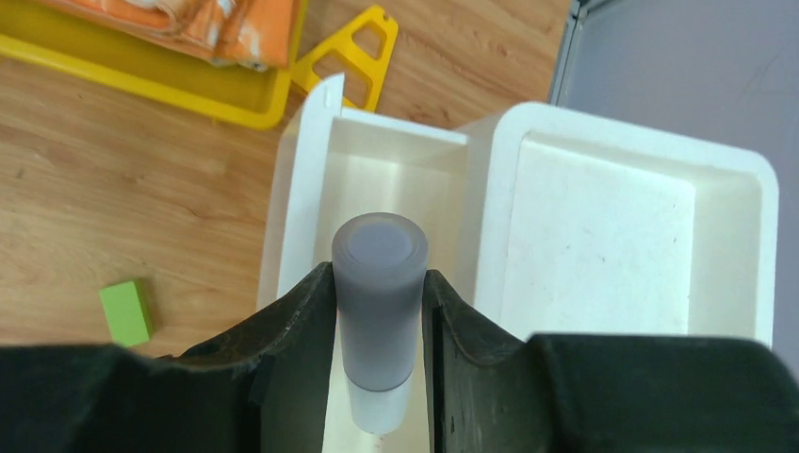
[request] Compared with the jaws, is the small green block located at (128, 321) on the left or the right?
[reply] left
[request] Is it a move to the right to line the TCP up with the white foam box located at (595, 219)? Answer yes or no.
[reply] yes
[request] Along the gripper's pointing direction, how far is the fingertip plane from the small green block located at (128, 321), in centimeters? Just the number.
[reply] 6.1
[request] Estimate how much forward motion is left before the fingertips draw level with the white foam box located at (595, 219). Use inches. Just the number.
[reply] 2.6
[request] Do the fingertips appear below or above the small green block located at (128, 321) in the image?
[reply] above
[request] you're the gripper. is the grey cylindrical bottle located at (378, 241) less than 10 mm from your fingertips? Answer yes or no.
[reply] no
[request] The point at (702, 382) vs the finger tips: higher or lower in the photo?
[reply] lower
